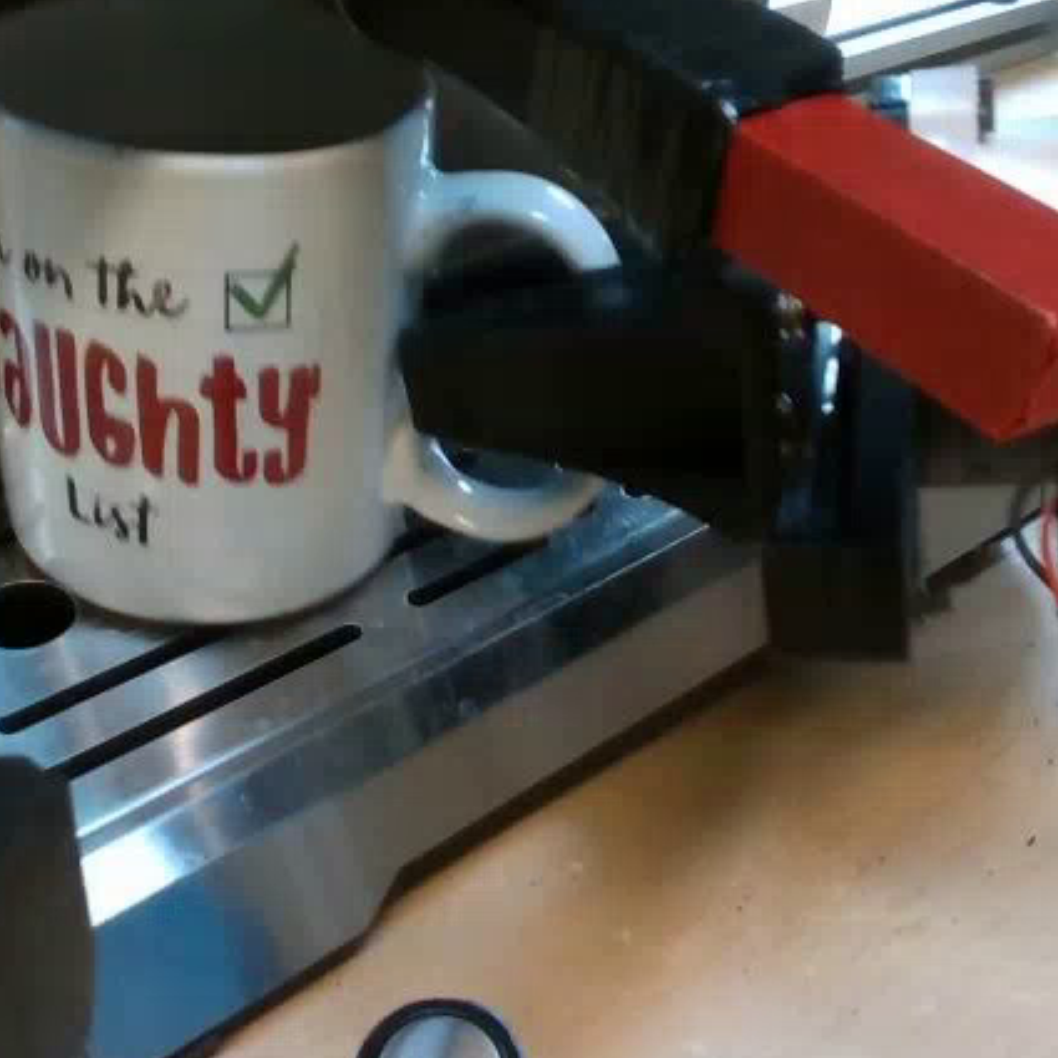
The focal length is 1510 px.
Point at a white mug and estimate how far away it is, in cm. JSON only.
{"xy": [195, 314], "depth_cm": 24.9}
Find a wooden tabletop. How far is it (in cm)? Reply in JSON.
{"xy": [792, 887], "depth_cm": 32.8}
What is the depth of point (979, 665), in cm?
38.7
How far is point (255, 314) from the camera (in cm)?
25.1
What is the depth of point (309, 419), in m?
0.27
